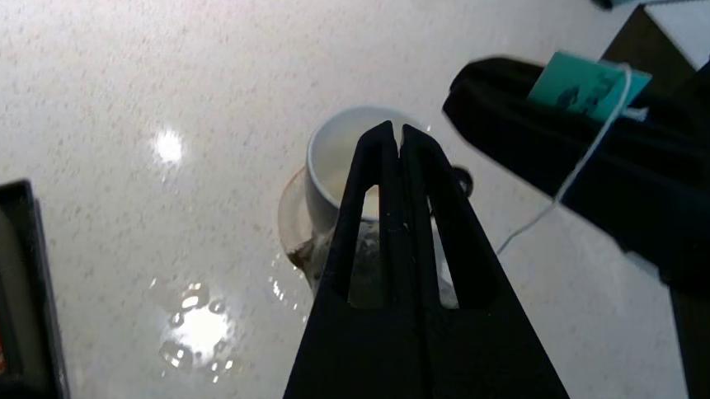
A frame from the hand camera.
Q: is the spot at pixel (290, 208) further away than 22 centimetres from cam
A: yes
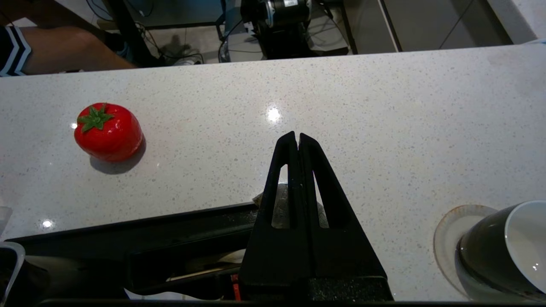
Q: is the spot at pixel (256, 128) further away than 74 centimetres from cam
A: no
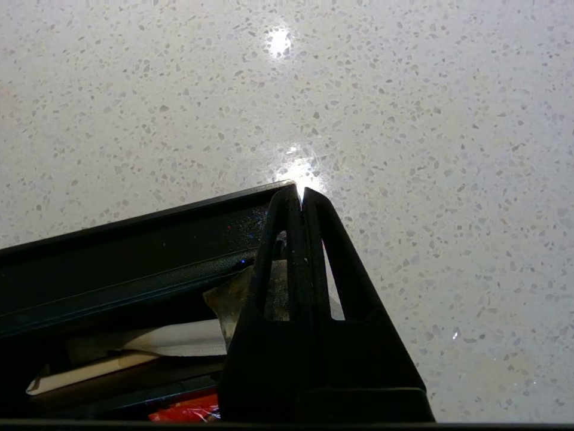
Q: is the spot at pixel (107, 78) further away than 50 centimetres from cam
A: no
